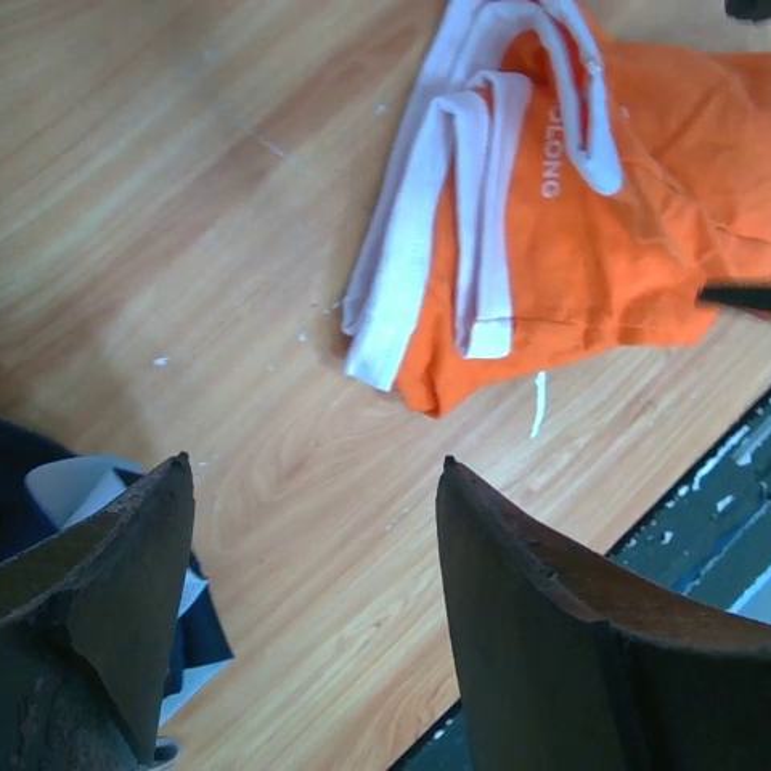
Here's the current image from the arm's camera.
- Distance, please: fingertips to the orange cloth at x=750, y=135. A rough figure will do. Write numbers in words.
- Eight inches.
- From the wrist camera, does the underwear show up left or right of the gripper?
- Right.
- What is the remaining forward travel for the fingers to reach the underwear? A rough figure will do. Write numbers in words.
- Three inches.
